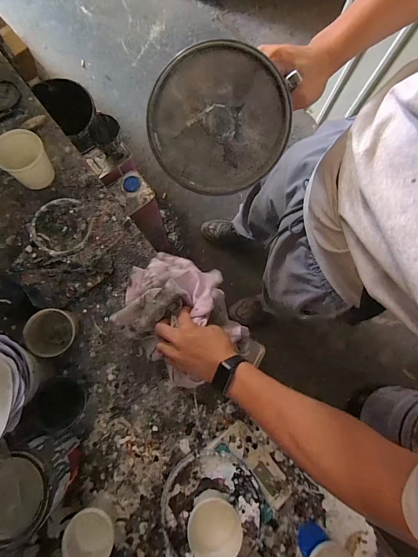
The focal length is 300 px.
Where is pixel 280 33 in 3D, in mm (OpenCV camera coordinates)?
(384, -1331, 1546)

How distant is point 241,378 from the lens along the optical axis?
423 millimetres

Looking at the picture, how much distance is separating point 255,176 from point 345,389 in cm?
116.8

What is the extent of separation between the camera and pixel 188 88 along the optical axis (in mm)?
192

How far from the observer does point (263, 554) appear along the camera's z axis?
1.680 ft

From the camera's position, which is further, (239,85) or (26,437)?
(26,437)

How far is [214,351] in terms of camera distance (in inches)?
18.28

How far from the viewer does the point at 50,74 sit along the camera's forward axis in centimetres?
140.7

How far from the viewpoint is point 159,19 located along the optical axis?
1534mm

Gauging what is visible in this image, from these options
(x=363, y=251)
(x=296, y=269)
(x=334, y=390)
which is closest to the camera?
(x=363, y=251)

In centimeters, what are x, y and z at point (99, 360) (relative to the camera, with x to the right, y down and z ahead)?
(-20.4, 14.8, 56.8)

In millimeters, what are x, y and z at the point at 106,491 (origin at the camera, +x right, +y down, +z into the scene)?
(-169, 344, 524)

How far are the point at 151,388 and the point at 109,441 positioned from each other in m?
0.11

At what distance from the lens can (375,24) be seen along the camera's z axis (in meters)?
0.32

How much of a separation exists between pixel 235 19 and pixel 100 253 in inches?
65.98

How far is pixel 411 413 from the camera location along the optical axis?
2.939ft

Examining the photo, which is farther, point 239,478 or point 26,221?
point 26,221

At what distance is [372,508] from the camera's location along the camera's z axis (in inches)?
12.51

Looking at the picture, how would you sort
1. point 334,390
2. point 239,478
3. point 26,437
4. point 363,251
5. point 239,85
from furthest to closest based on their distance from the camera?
point 334,390 → point 239,478 → point 26,437 → point 363,251 → point 239,85

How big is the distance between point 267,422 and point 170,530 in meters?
0.25

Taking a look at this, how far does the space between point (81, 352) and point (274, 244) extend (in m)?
0.43

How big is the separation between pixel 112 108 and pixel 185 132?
1.41 metres

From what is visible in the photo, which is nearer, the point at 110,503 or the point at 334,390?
the point at 110,503
